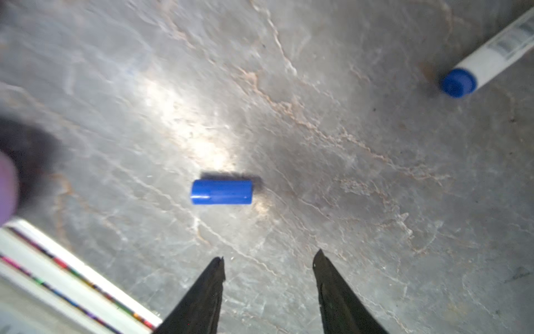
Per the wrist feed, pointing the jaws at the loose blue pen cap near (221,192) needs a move up.
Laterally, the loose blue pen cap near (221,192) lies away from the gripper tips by 27 millimeters to the left.
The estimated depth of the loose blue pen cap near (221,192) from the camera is 107 millimeters.
